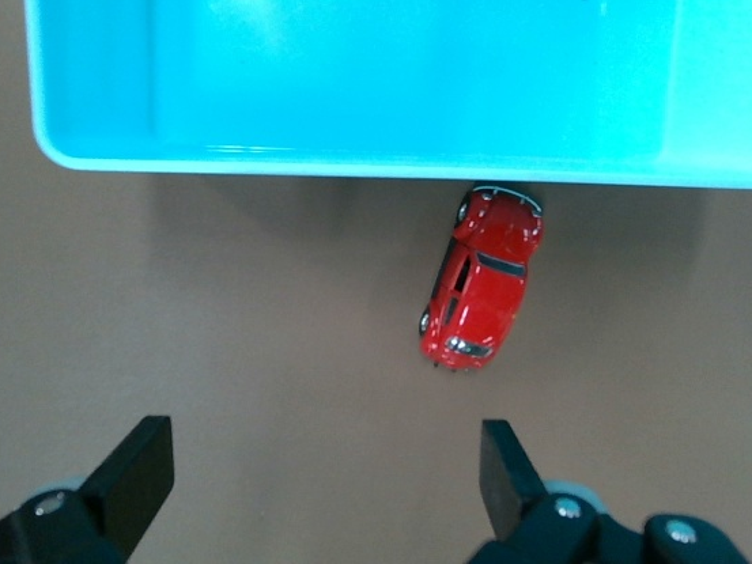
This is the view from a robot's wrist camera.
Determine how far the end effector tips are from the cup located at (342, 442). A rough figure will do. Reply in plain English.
I don't see any cup in this image.

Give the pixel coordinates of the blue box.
(377, 33)

